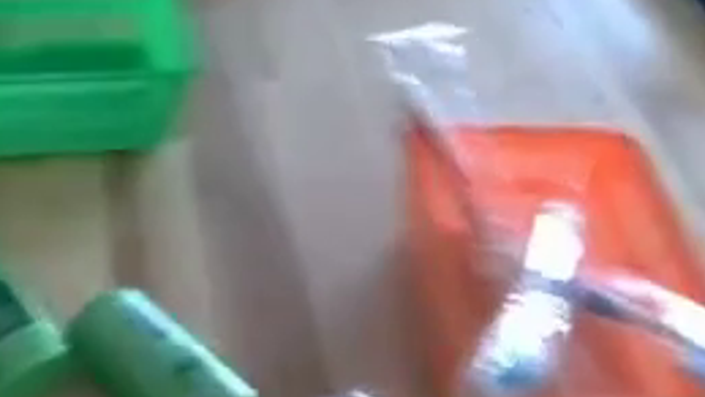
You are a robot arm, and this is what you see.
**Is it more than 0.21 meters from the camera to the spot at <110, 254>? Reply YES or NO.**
YES.

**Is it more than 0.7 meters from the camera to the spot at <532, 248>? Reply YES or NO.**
NO.

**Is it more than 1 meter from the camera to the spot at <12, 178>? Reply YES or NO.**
NO.

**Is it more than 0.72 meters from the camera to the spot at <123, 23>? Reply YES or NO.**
NO.

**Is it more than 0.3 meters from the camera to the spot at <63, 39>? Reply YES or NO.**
YES.

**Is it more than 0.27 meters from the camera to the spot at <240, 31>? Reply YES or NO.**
YES.

